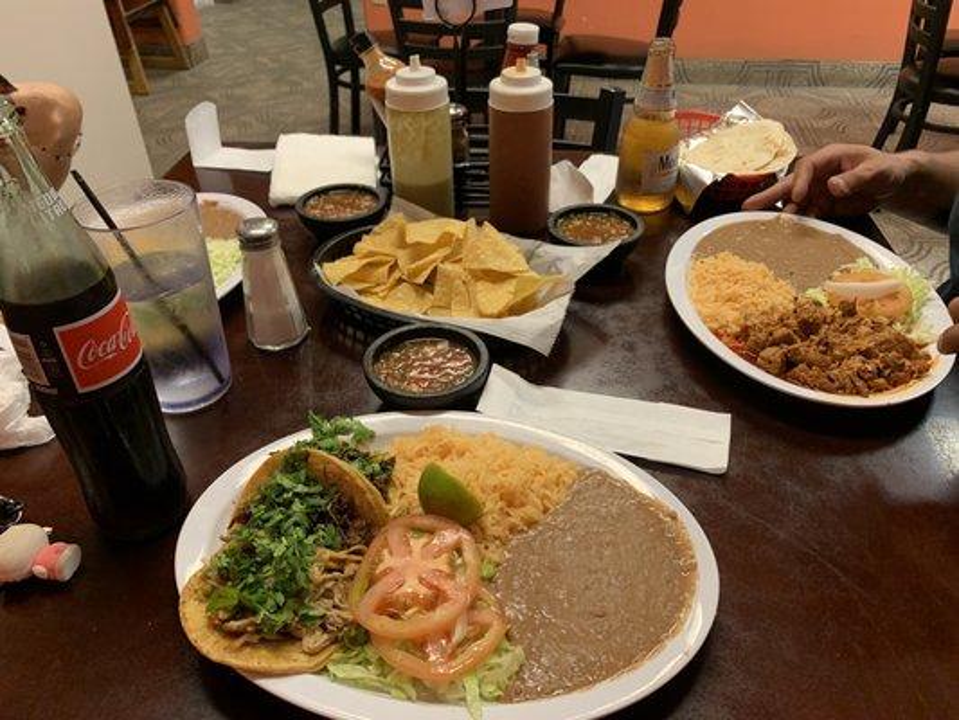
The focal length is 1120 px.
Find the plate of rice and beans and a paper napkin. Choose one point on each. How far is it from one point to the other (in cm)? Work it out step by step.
Plate of rice and beans: pixel (810, 310), depth ≈ 90.2 cm
Paper napkin: pixel (614, 422), depth ≈ 82.6 cm
Gap in the image plane ≈ 18.8 cm
Depth gap = 90.2 − 82.6 = 7.6 cm
Straight-line distance = √(gap in the image plane² + depth gap²) = √(18.8² + 7.6²) = 20.3 cm
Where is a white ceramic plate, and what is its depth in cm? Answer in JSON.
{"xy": [717, 346], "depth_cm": 88.7}
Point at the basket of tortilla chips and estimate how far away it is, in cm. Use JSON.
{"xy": [454, 279], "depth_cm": 92.2}
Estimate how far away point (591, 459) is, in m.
0.776
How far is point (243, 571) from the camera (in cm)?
68.7
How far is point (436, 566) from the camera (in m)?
0.703
